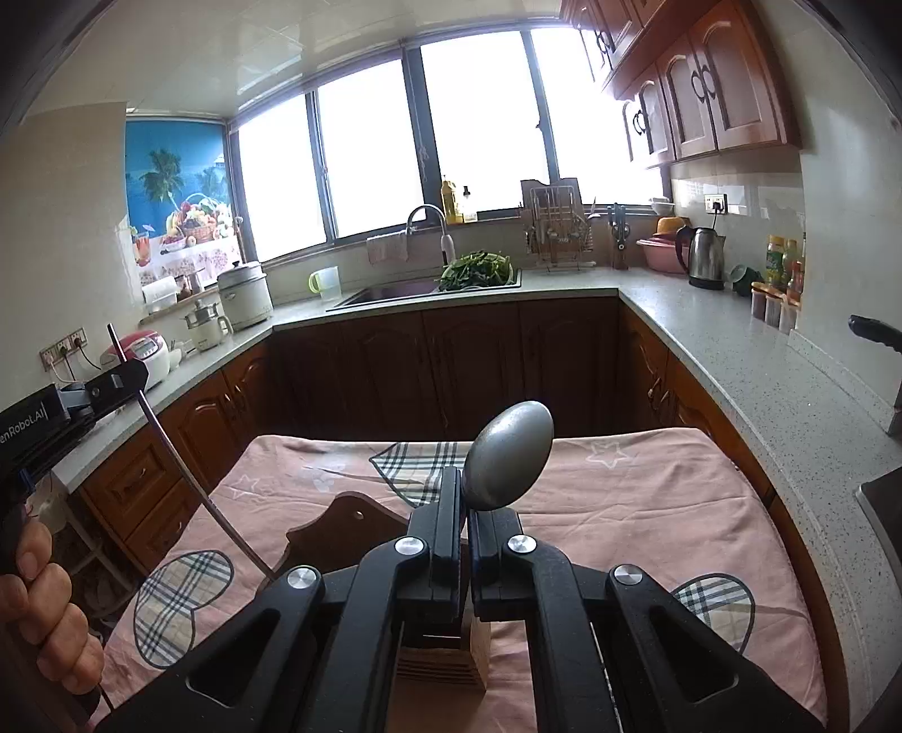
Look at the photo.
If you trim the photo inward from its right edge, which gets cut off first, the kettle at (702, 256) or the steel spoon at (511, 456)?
the kettle

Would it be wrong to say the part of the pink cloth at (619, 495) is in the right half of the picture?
no

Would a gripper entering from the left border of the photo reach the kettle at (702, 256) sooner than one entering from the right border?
no

